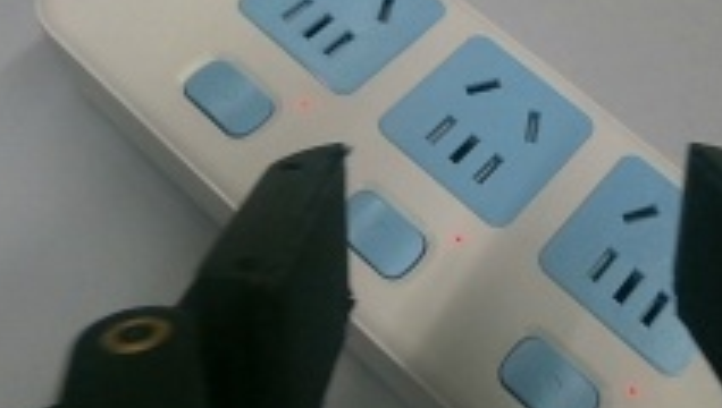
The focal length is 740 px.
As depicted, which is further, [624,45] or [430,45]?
[624,45]

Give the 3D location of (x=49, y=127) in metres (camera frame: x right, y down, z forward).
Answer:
(-0.072, -0.018, 0.181)

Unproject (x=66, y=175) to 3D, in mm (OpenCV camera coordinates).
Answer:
(-66, -7, 177)

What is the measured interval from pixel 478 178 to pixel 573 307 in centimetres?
3.1

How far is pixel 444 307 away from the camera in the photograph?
0.137 meters

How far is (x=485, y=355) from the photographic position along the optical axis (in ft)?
0.439

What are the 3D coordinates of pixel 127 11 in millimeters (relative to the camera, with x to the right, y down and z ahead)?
(-49, -41, 161)

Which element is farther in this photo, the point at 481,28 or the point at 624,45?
the point at 624,45

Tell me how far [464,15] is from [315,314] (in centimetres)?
10.0

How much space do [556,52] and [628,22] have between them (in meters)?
0.024

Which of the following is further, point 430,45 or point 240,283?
point 430,45

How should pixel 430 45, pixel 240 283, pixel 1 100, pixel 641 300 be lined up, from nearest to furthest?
pixel 240 283, pixel 641 300, pixel 430 45, pixel 1 100

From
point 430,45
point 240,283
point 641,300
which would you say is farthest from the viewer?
point 430,45

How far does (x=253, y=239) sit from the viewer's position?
79 millimetres

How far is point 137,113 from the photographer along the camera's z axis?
15.3 centimetres

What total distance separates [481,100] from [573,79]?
0.049 meters

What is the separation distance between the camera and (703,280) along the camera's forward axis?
0.294ft

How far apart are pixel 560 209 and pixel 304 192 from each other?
0.072m

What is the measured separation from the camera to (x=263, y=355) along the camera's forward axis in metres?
0.073

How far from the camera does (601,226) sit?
5.63 inches

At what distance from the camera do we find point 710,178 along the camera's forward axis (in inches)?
3.43

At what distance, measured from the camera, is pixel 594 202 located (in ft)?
0.475

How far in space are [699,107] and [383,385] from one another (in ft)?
0.363
